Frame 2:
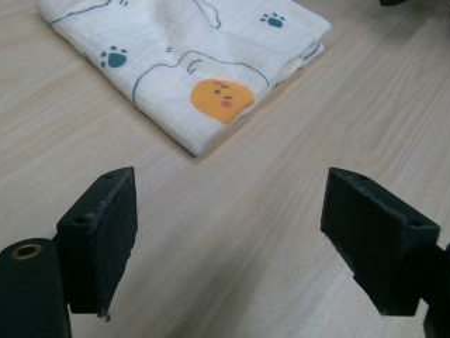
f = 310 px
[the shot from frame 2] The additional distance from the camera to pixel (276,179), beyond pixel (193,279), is 0.04 m.
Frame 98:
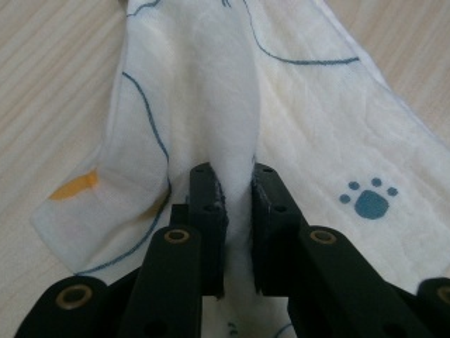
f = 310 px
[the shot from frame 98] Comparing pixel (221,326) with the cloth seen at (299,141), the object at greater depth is the cloth seen at (299,141).
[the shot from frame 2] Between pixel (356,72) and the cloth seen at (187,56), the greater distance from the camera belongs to pixel (356,72).
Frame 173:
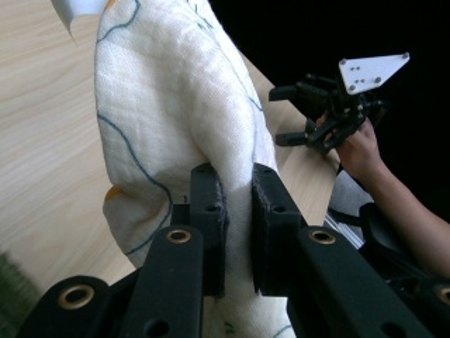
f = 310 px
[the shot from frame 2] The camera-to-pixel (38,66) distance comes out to 0.16 m.
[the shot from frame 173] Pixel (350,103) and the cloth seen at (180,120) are 0.38 m apart.
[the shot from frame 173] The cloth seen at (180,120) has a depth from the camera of 0.10 m.
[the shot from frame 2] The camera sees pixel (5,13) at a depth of 0.18 m.
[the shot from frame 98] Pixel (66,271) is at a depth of 0.10 m.
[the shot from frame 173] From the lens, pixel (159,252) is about 0.06 m away.
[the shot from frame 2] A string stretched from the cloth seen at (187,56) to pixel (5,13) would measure 0.12 m.
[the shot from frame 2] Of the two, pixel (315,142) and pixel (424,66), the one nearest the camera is pixel (315,142).
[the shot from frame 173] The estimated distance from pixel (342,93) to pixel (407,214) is 0.24 m.
